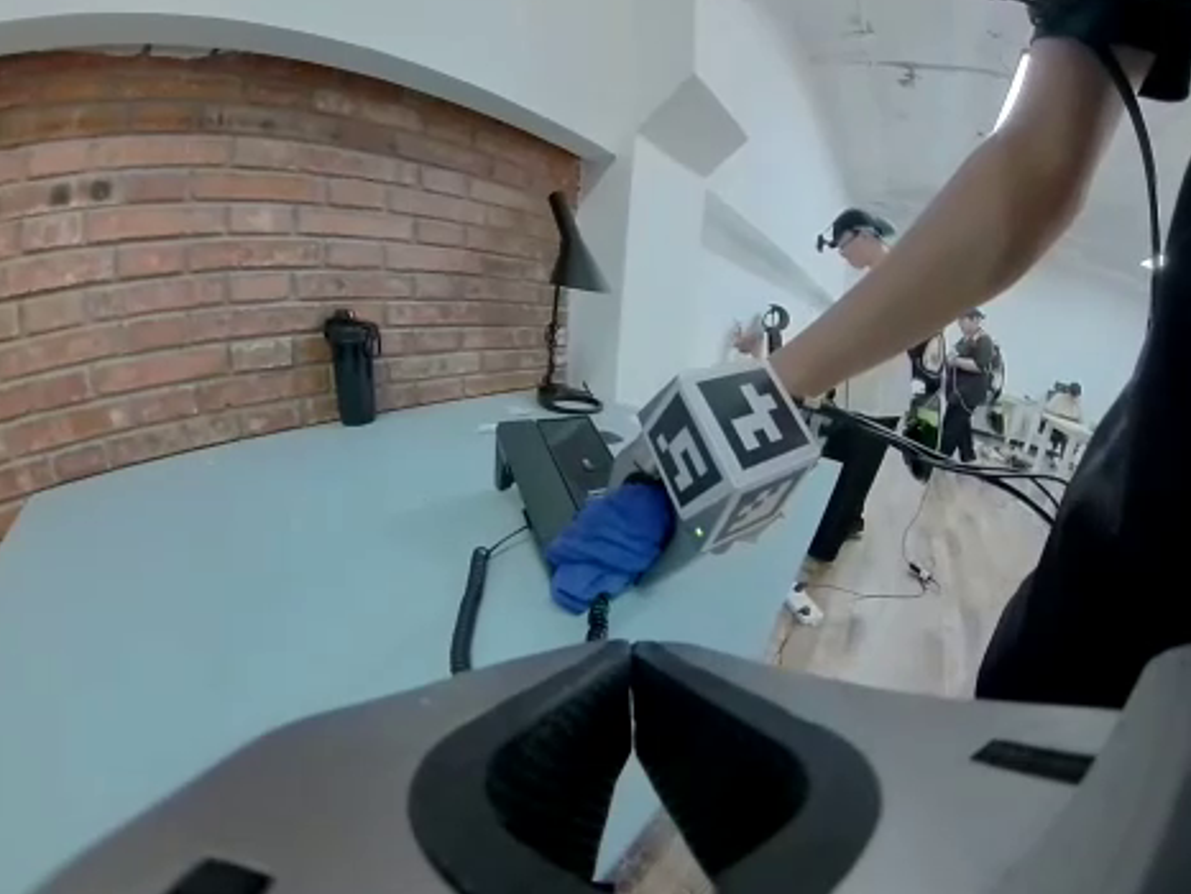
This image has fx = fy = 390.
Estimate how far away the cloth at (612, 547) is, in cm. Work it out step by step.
True size ≈ 7.1 cm
Opposite edges: (576, 511), (643, 578)
Size in pixels = sqrt((643 - 576)^2 + (578 - 511)^2) = 95 px
Distance from the camera = focal length * true size / size in pixels = 390 * 7.1 / 95 = 29.1 cm
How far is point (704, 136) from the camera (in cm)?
97.1
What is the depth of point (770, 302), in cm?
226.0
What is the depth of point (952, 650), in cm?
113.7
